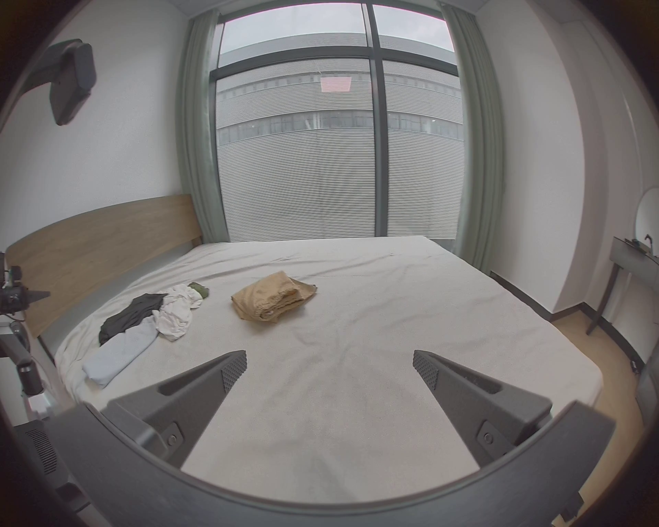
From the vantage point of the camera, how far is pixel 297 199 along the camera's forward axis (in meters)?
1.449

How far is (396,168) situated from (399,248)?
0.675 m

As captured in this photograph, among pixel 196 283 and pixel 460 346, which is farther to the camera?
pixel 196 283

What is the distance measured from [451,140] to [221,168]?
1993 millimetres

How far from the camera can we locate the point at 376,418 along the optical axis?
0.814 ft

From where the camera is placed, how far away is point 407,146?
1172 millimetres

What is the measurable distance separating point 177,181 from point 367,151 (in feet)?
5.402

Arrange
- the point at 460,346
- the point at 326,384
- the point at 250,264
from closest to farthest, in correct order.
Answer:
the point at 326,384
the point at 460,346
the point at 250,264

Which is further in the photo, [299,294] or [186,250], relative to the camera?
[186,250]

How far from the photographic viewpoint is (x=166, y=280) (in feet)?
2.502

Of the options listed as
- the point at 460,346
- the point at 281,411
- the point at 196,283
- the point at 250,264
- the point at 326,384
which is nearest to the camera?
the point at 281,411

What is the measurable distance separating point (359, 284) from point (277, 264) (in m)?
0.451

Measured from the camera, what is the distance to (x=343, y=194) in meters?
1.434

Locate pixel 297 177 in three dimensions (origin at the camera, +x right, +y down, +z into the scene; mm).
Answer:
(-262, -722, 1382)

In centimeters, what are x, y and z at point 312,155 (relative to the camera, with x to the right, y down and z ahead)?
(-13.1, -88.7, 131.4)

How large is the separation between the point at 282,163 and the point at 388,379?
5.127 ft

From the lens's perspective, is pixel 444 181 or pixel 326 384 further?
pixel 444 181

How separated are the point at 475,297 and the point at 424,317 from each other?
27.0 cm

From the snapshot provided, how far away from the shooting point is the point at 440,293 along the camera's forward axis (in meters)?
0.594

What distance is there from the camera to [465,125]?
96.4cm

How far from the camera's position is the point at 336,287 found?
0.686 m

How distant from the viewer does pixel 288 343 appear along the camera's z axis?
17.11 inches

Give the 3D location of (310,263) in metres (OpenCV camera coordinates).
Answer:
(-0.094, -0.005, 0.918)
